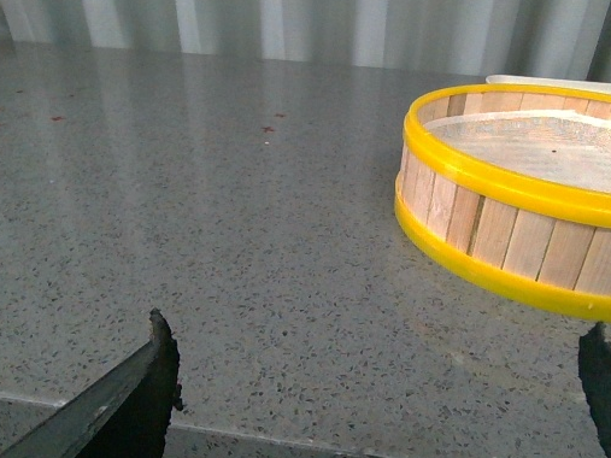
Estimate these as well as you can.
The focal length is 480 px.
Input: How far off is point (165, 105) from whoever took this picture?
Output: It's roughly 552 mm from the lens.
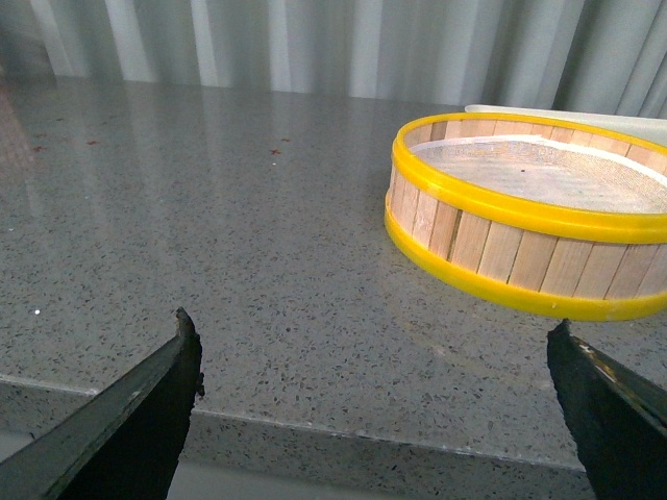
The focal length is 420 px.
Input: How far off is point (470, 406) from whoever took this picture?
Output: It's roughly 189 mm from the lens.
